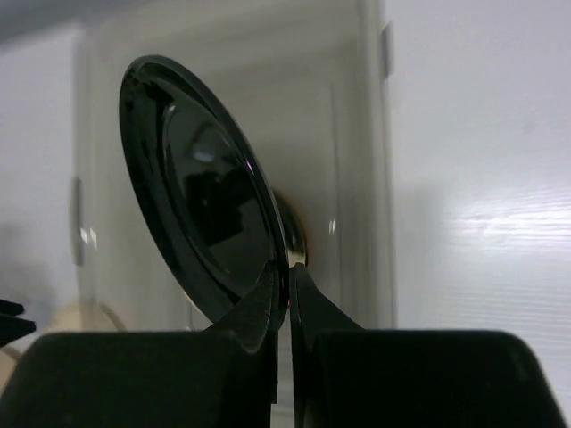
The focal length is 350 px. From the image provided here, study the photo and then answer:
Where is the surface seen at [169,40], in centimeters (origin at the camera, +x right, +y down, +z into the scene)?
(-15.2, -22.0, 43.0)

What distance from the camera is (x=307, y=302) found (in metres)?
0.098

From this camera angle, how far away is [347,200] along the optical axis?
34.8cm

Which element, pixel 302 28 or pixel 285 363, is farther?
pixel 302 28

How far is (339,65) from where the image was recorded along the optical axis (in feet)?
1.158

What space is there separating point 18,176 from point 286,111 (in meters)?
0.445

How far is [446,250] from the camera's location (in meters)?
0.314

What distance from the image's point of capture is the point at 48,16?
52.1 cm

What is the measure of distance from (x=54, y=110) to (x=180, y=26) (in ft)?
0.778

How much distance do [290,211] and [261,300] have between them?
0.884 feet

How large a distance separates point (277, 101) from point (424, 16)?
0.530 feet

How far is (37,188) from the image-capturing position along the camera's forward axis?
51.4cm

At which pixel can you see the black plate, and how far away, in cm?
(201, 187), 20.4 cm

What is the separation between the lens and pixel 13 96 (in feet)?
1.770

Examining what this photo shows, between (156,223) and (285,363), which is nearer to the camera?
(285,363)

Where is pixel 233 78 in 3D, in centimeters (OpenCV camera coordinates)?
(-6.7, -15.8, 39.7)

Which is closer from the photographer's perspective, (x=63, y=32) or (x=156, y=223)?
(x=156, y=223)

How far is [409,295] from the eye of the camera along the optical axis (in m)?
0.325
